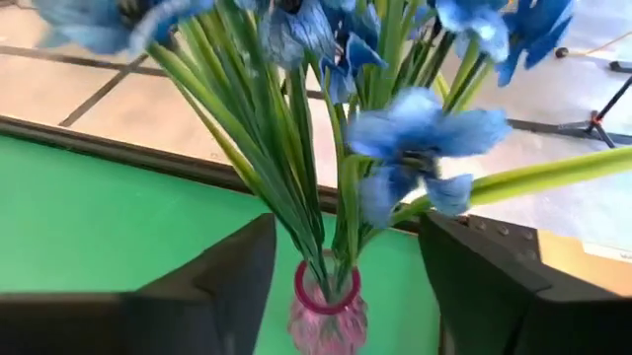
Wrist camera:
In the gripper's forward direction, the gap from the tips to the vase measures 2.4 inches.
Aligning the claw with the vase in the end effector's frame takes 0.1 inches left and 4.1 inches down.
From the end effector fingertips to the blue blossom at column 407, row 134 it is 1.6 inches.
